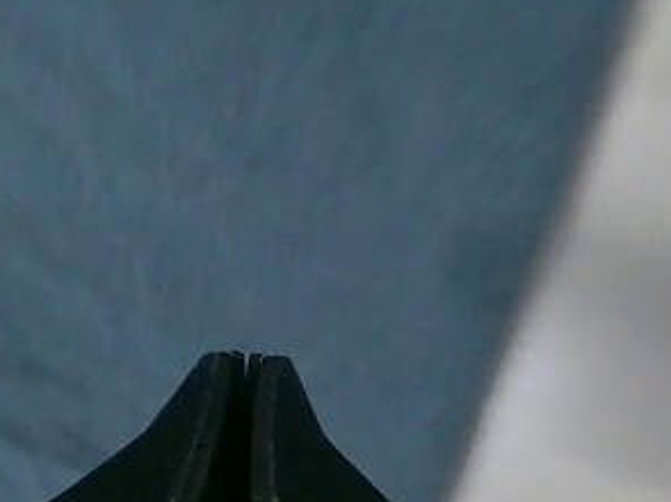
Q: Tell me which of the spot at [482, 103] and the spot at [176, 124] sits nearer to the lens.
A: the spot at [482, 103]
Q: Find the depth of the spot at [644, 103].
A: 18.6 centimeters
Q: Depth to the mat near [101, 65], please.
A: 23.5 centimeters
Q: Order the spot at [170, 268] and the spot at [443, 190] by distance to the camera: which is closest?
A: the spot at [443, 190]
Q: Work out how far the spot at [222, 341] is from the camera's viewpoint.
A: 24.7 centimeters
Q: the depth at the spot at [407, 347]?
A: 22.5 centimeters
